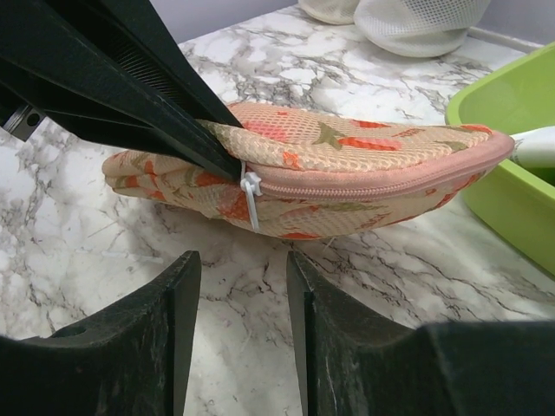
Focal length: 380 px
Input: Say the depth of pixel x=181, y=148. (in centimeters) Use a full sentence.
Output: The depth of pixel x=181, y=148 is 13.9 centimeters.
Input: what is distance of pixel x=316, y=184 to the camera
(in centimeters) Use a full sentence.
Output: Seen from the camera, pixel x=316, y=184 lies at a depth of 11.6 centimeters.
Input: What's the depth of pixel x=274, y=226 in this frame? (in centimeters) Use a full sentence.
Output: From the lens, pixel x=274, y=226 is about 14.6 centimeters away.
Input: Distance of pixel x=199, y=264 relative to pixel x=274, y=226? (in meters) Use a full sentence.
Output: The Euclidean distance from pixel x=274, y=226 to pixel x=199, y=264 measures 0.033 meters.
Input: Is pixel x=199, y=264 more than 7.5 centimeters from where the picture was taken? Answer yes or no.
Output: Yes
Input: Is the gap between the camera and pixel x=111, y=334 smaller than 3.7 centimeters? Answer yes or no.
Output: No
